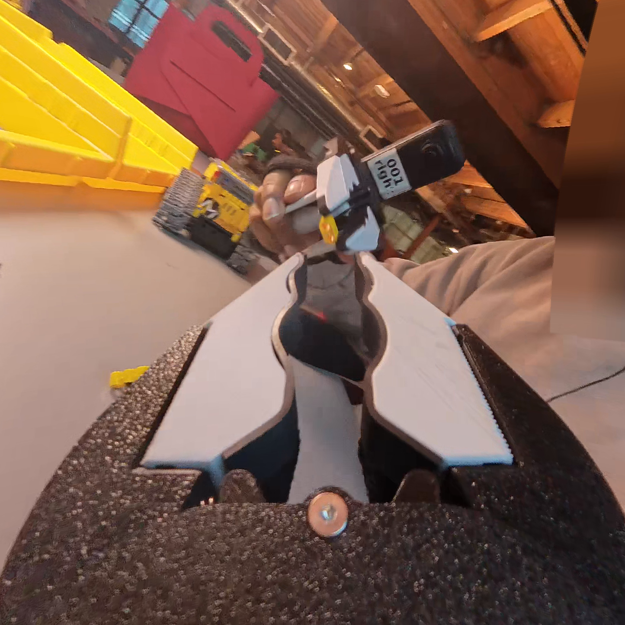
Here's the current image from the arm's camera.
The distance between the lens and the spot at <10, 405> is 17.7 centimetres.
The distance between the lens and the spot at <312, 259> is 35.9 centimetres.
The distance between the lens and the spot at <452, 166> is 28.0 centimetres.
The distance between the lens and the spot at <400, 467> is 7.3 centimetres.
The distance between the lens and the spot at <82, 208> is 38.6 centimetres.
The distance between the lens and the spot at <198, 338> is 9.4 centimetres.
